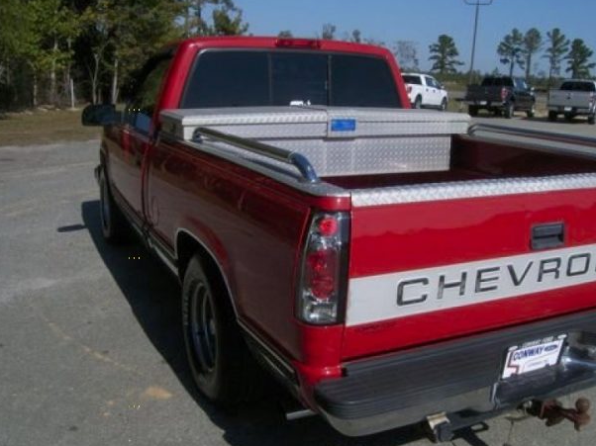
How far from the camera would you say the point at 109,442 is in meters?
3.12

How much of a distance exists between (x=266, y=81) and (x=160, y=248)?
141 centimetres

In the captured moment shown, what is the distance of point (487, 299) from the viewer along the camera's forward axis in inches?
100

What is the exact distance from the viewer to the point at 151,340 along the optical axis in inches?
168

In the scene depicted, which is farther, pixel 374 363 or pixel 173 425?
pixel 173 425

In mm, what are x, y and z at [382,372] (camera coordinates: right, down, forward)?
(310, 545, 2360)

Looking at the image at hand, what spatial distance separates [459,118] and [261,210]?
2.45 m

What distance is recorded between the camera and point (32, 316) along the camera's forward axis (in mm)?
4660

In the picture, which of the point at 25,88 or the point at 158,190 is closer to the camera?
the point at 158,190

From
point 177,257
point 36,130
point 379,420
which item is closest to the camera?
point 379,420

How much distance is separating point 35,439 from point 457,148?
322 centimetres

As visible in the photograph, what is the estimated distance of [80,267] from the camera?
228 inches

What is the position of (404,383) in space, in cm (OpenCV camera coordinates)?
(38, 58, 233)

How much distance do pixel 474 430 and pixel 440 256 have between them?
1.28 m

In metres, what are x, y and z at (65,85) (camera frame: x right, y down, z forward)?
(-9.51, -5.65, 26.82)

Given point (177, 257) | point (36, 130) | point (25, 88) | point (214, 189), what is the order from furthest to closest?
point (25, 88)
point (36, 130)
point (177, 257)
point (214, 189)

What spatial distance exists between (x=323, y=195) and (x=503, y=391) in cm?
112

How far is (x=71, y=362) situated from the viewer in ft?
13.0

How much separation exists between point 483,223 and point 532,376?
0.73 meters

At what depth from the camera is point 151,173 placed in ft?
13.7

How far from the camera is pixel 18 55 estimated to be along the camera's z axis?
22.0 meters

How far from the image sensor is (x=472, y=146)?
4516 millimetres

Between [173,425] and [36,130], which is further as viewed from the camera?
[36,130]
